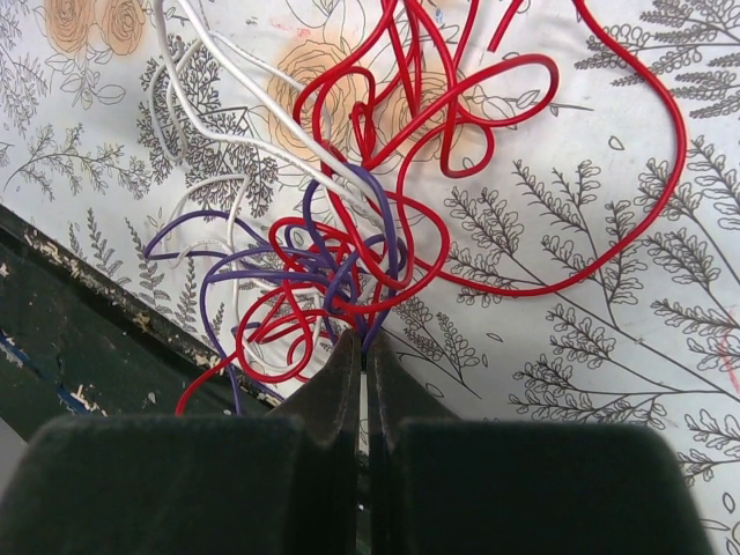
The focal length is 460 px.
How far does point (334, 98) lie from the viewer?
0.485 ft

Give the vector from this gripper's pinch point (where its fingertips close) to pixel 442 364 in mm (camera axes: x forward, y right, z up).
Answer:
(-6, 24, -7)

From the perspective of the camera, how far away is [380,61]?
139 mm

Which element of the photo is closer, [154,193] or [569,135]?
[569,135]

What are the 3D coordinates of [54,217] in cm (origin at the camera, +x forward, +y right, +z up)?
(23.7, -16.6, 3.4)

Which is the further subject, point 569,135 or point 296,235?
point 296,235

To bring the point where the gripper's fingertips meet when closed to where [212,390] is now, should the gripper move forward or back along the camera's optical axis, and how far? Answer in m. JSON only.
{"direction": "forward", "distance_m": 0.058}

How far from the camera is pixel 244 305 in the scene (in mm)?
181

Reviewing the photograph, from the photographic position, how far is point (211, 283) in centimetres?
18.8

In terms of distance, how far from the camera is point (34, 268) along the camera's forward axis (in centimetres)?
26.8

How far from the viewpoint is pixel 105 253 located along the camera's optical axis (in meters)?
0.22

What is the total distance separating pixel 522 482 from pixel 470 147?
0.11m

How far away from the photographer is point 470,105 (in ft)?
0.42

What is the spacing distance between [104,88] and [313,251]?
0.14 meters

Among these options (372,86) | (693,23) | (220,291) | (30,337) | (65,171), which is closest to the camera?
(693,23)

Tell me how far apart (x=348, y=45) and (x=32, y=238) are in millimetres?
254

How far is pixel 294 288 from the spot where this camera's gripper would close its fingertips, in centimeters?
3.3

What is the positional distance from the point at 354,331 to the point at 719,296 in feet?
0.31

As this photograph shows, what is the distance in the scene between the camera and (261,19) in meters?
0.16

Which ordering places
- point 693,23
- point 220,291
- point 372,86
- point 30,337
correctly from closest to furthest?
point 693,23 < point 372,86 < point 220,291 < point 30,337

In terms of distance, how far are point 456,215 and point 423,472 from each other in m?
0.11

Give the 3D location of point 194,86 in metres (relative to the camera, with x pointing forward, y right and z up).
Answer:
(0.176, -0.069, 0.077)

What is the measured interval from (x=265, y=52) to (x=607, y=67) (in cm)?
11.0

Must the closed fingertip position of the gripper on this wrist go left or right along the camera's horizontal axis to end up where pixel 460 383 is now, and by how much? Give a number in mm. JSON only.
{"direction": "right", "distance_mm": 29}

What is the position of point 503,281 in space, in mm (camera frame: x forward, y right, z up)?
(130, 38, 0)

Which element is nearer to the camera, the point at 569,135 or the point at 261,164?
the point at 569,135

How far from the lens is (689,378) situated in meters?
0.11
